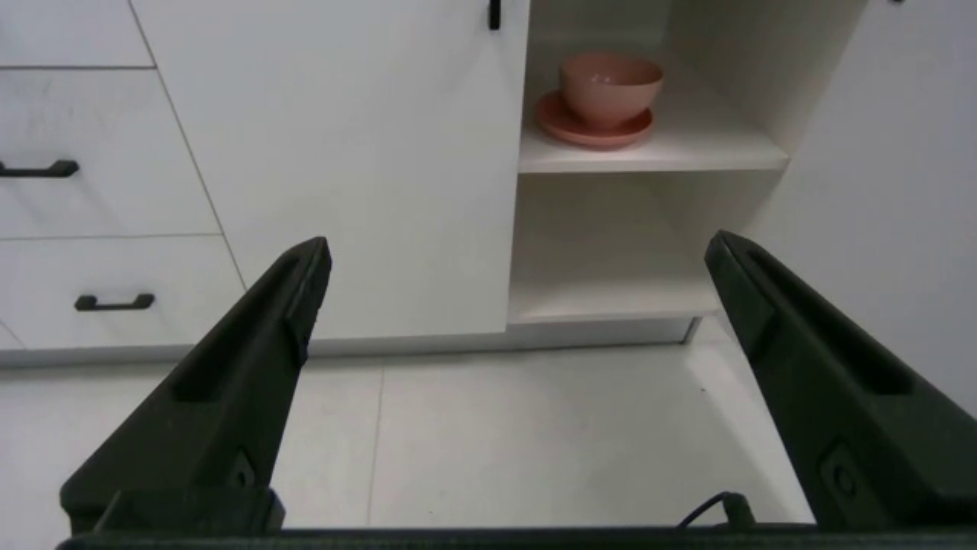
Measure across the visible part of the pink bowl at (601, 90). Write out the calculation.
True span ≈ 12.6 cm
Endpoints: (562, 90), (660, 90)
Span in the image = 660 − 562 = 98 px
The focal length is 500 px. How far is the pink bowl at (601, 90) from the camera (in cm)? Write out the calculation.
Distance from the camera = focal length × true span ÷ span in the image = 500 × 12.6 ÷ 98 = 64.3 cm
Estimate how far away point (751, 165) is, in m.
0.674
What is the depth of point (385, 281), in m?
0.714
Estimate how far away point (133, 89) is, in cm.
52.8
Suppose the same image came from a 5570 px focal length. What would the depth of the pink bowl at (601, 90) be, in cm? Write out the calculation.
Distance from the camera = focal length × true span ÷ span in the image = 5570 × 12.6 ÷ 98 = 716.1 cm
